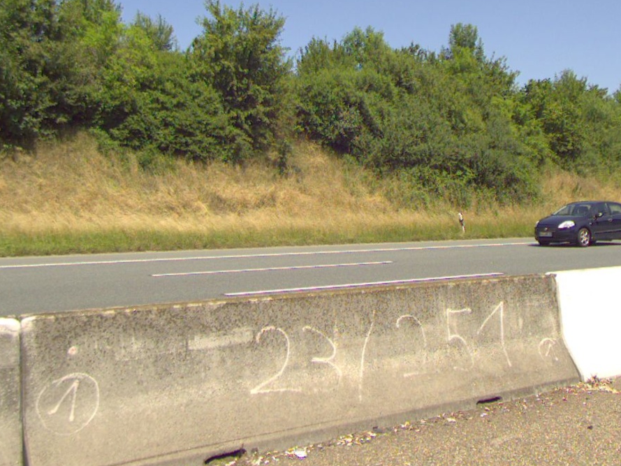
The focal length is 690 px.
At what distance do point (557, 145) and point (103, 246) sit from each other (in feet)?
104

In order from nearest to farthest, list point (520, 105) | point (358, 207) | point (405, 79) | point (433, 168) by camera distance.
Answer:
point (358, 207) < point (433, 168) < point (405, 79) < point (520, 105)

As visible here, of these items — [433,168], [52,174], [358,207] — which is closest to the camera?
[52,174]

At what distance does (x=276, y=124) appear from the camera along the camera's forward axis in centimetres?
3456

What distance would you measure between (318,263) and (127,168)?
48.0 ft

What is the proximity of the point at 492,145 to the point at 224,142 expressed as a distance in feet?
44.7

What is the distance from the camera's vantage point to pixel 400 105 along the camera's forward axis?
115 feet

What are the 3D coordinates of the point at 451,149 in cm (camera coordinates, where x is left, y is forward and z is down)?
(-695, 3388, -399)

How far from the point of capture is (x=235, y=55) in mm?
30716

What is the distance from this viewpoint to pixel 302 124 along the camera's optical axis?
120 ft

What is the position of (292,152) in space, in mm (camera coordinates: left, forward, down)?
(886, 32781, -3712)

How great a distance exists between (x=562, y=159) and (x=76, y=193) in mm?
29853

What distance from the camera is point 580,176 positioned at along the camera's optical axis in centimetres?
4103

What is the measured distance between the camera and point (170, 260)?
15948mm

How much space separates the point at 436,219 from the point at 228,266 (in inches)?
601

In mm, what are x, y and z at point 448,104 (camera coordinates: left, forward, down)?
(-7286, 36185, -6543)

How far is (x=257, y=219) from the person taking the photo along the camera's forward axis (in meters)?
24.0

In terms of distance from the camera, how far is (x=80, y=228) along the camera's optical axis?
66.9ft

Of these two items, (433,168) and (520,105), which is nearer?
(433,168)

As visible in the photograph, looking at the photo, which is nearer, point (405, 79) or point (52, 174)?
point (52, 174)

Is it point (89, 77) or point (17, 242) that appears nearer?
point (17, 242)

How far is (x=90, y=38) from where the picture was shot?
2836 centimetres

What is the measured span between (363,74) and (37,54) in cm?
1608
